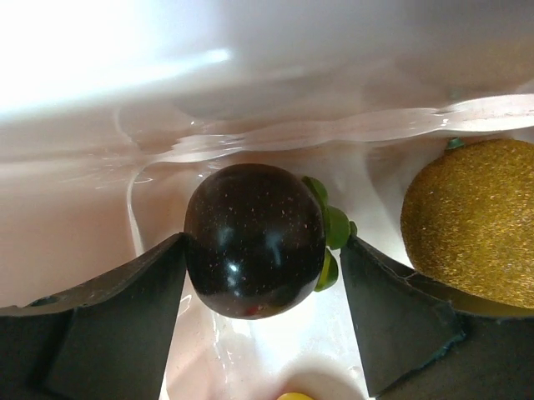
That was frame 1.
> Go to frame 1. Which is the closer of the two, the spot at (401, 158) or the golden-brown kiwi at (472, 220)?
the golden-brown kiwi at (472, 220)
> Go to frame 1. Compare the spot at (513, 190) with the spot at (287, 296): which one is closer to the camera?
the spot at (513, 190)
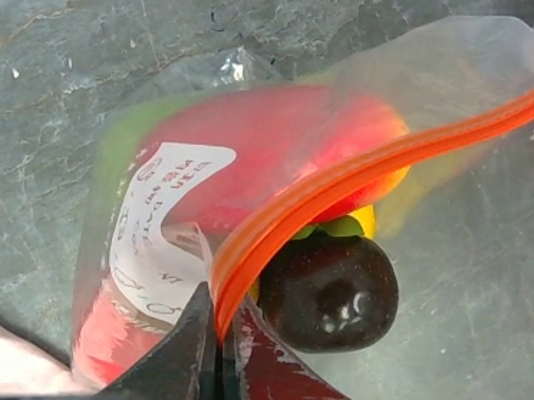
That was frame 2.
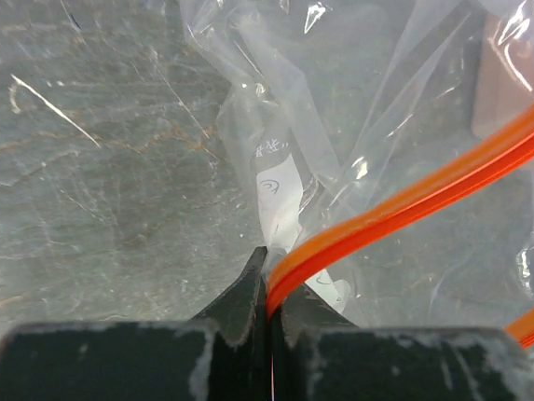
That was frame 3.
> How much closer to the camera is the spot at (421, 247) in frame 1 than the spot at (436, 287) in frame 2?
25.0 centimetres
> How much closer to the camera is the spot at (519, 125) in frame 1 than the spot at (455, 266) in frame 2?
27.0 centimetres
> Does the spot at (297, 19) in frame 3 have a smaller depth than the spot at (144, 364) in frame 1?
no
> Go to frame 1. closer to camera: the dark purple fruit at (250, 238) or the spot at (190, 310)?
the dark purple fruit at (250, 238)
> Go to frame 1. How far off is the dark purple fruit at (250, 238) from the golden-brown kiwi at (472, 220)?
7.4 centimetres
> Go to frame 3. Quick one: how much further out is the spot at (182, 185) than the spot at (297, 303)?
21.6 centimetres
